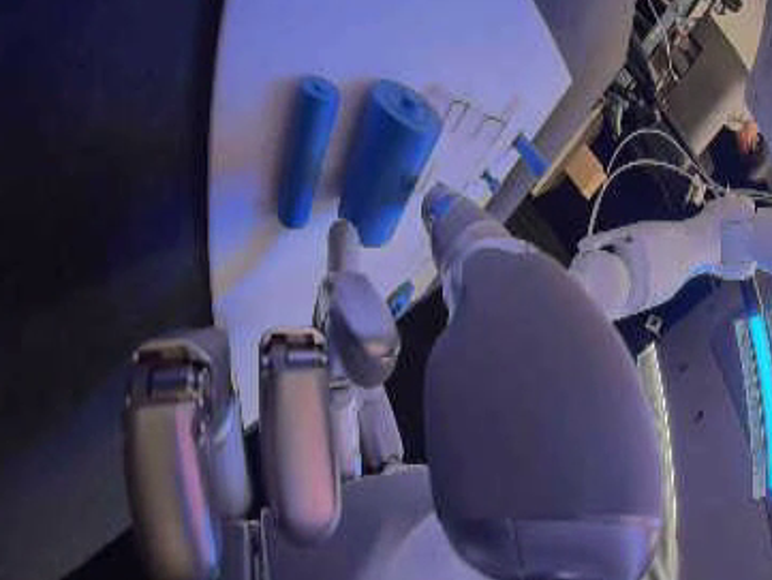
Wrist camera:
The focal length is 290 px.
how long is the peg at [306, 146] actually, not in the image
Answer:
47 mm
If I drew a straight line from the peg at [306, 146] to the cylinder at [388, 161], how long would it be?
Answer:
34 mm
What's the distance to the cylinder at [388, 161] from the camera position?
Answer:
109 mm
